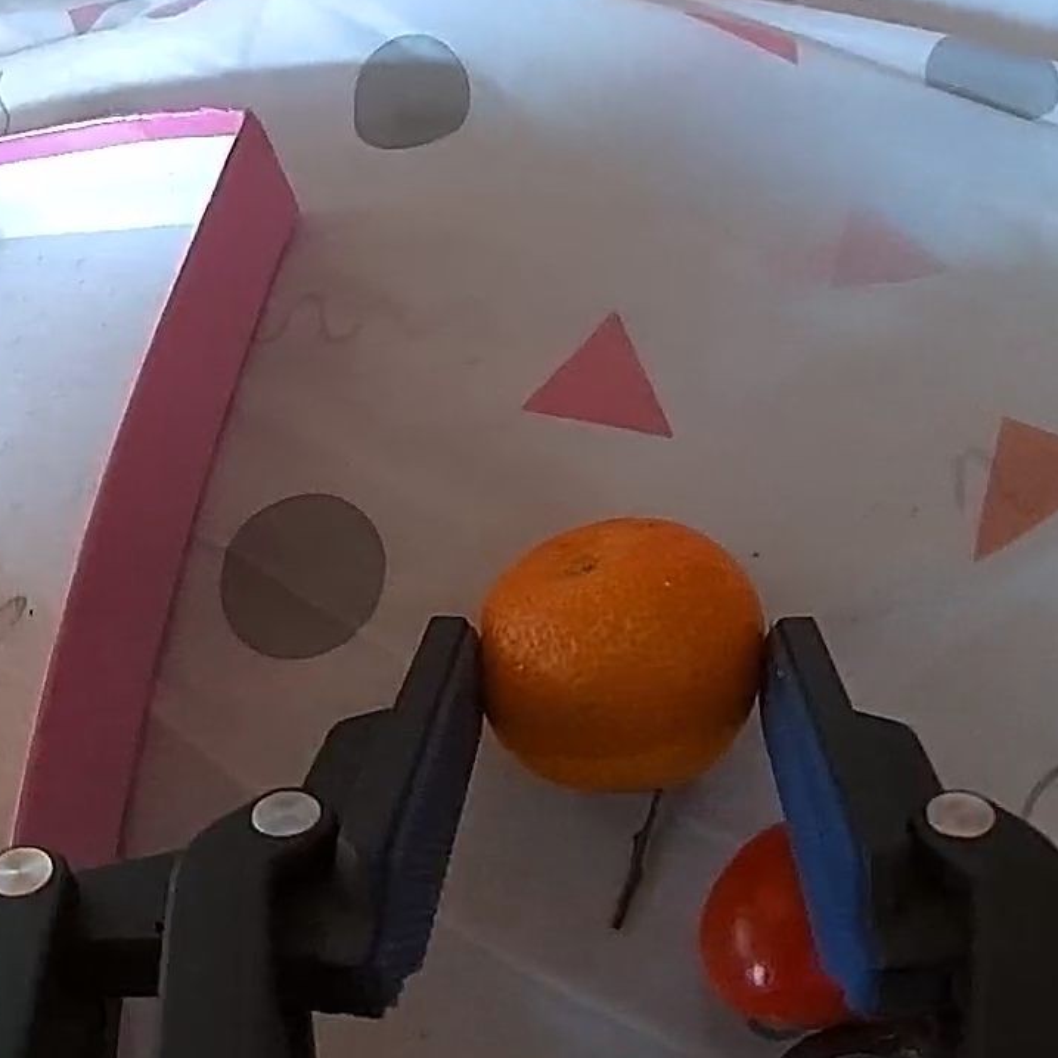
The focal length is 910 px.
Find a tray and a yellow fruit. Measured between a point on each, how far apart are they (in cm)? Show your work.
Tray: pixel (12, 332), depth ≈ 18.1 cm
Yellow fruit: pixel (626, 632), depth ≈ 10.8 cm
Gap across the image ≈ 15.1 cm
Depth gap = 18.1 - 10.8 = 7.3 cm
Distance = √(gap across the image² + depth gap²) = √(15.1² + 7.3²) = 16.8 cm
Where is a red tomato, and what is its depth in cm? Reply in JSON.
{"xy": [757, 952], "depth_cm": 10.1}
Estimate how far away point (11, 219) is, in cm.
19.5
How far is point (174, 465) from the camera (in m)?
0.144
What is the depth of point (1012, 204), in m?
0.181
